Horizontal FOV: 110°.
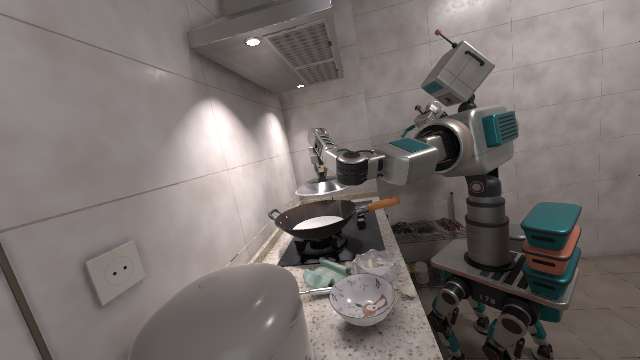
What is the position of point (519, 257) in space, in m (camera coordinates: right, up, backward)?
(0.930, -0.361, -1.047)

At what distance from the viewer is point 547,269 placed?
2.579 ft

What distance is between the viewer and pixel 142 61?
1.773 feet

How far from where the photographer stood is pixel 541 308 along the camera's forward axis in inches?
34.27

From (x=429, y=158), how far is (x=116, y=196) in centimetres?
79.1

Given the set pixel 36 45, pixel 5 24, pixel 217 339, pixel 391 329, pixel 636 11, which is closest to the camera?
pixel 217 339

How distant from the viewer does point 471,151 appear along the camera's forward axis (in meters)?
0.783

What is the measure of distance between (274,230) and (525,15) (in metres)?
2.157

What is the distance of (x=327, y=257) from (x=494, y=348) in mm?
805

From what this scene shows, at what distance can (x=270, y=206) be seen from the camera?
45.09 inches

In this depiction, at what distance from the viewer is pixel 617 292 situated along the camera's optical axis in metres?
1.403

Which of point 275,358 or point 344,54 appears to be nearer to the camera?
point 275,358

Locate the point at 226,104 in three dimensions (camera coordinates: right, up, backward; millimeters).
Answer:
(-367, 296, -881)

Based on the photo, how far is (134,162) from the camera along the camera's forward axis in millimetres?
484

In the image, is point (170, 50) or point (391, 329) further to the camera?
point (170, 50)

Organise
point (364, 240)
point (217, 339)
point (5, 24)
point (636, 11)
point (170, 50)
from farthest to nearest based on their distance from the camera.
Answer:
point (636, 11) → point (364, 240) → point (170, 50) → point (5, 24) → point (217, 339)

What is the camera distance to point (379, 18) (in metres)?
1.650

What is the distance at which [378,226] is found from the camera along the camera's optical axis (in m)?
1.059

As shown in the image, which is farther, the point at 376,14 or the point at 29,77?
the point at 376,14

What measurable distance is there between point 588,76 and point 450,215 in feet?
4.241

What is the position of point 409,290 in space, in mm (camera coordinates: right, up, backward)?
(239, -295, -599)

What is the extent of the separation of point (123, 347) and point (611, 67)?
2770 mm

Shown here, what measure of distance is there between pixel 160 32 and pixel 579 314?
237.9 centimetres
